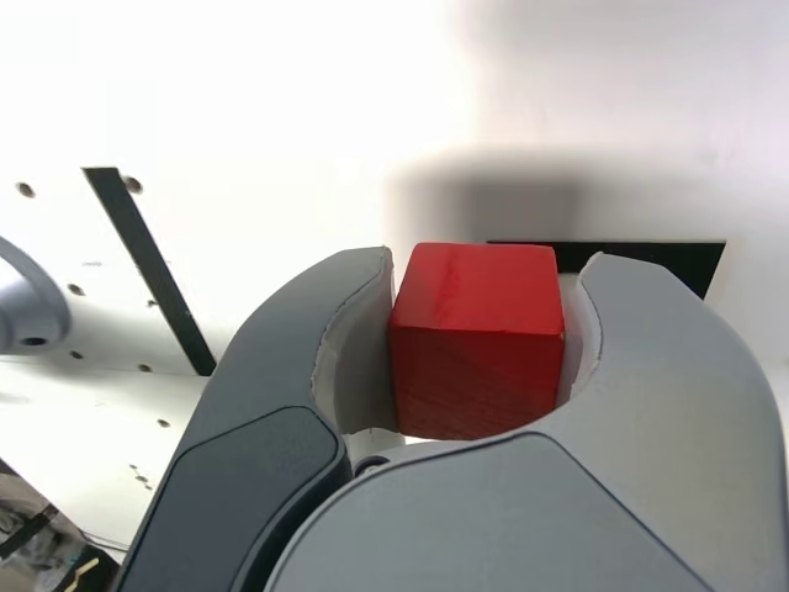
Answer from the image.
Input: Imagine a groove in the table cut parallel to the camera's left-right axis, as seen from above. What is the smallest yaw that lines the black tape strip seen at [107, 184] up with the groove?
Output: 83°
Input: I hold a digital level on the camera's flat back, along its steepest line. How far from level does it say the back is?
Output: 42°
